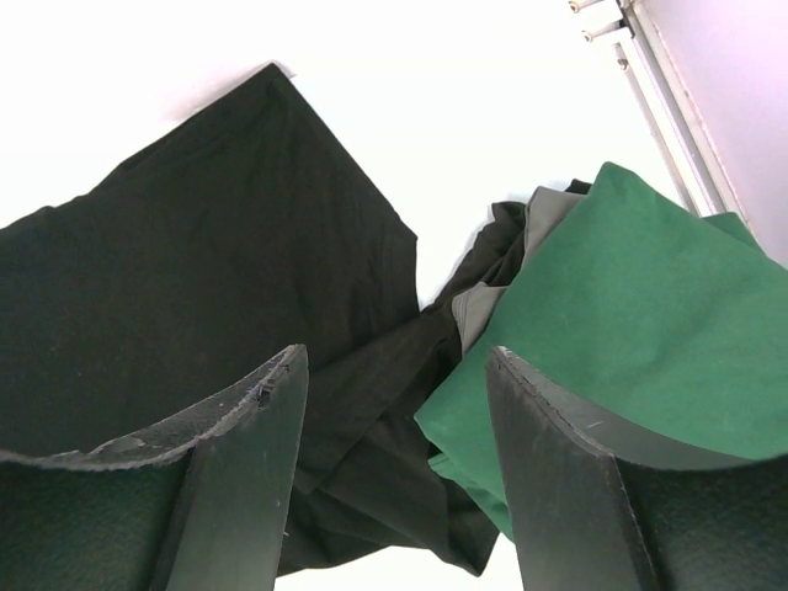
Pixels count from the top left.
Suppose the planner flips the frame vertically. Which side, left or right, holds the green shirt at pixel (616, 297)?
right

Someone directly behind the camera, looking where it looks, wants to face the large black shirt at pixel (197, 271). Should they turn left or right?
left

